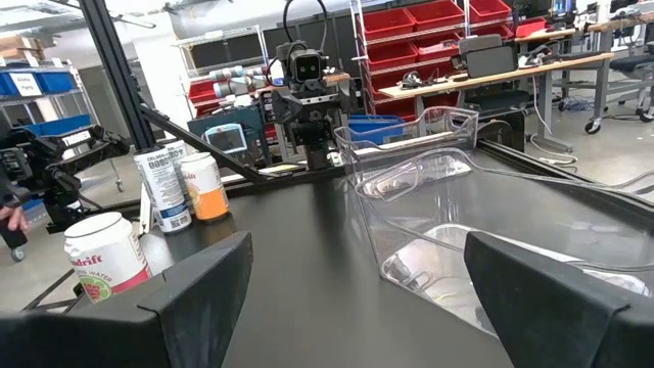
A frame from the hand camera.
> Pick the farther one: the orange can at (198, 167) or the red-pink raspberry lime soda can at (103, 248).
the orange can
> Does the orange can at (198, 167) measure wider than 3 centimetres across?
yes
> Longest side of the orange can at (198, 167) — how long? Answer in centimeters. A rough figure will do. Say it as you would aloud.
twelve centimetres
